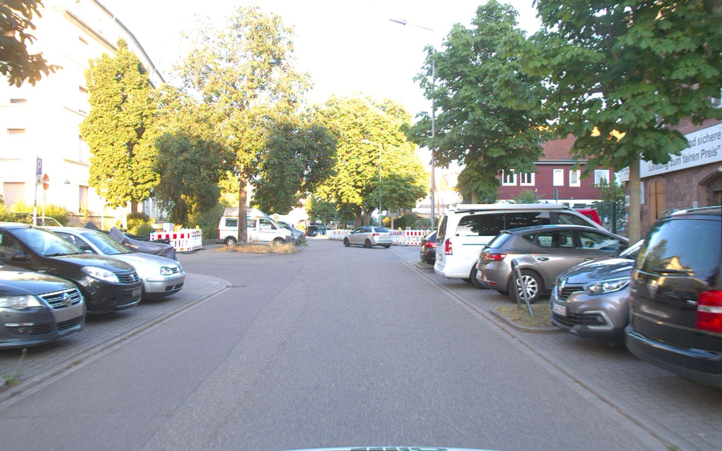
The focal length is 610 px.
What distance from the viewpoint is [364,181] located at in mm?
66283

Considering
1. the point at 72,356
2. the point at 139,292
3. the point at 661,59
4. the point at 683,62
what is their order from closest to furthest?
the point at 72,356 < the point at 683,62 < the point at 661,59 < the point at 139,292

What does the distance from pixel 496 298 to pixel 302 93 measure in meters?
25.2

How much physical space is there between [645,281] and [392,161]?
49070 mm

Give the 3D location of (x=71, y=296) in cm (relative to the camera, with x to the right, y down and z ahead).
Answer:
(-376, 91, 774)

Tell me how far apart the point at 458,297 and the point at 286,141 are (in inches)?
1001

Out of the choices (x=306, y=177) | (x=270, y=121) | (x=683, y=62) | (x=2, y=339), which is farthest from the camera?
(x=306, y=177)

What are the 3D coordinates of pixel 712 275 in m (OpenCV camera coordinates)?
(2.72, 0.40, 4.77)

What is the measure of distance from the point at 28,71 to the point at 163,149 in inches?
968

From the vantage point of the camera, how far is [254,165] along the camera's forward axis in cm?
3411

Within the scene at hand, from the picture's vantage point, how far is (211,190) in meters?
45.6

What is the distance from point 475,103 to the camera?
20.1 m

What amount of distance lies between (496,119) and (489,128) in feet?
1.15

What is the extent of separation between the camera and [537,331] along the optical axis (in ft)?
28.6

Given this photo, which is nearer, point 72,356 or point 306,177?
point 72,356

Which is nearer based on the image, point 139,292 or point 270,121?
point 139,292

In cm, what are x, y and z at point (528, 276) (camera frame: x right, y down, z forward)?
(311, 100, 1166)

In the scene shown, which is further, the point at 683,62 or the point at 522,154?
the point at 522,154

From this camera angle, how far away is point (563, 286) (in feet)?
24.9

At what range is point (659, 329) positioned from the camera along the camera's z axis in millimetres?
5205

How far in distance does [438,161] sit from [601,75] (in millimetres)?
14712

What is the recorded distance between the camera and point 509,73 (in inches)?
450

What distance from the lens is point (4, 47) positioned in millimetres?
6998
